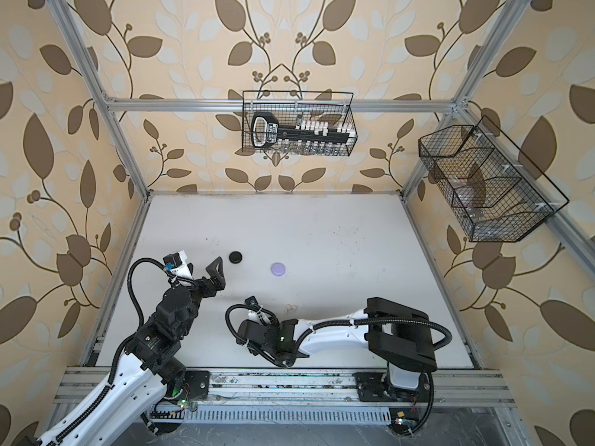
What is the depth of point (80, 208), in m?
0.856
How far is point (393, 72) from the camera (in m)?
0.863
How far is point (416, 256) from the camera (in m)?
1.024
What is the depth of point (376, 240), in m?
1.070
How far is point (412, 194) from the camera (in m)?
1.228
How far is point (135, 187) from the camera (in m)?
1.204
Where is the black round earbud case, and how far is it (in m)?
(235, 257), 1.010 m
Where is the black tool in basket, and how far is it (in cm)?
(266, 132), 85.2 cm
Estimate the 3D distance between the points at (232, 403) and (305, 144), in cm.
77.9
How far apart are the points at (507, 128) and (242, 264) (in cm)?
89.3
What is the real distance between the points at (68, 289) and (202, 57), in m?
0.795
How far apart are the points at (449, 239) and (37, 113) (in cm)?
133.2
